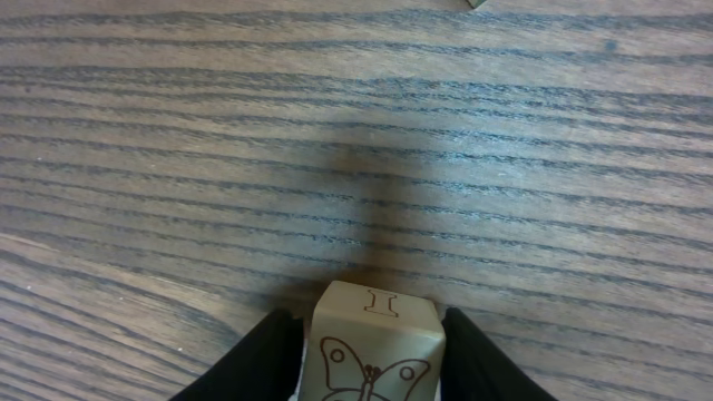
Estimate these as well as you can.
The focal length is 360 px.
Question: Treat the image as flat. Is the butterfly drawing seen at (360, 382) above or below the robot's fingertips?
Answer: Below.

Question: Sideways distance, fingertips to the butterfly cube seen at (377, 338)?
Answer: 0.5 cm to the right.

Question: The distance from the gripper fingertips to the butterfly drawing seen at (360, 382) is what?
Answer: 1.8 cm.

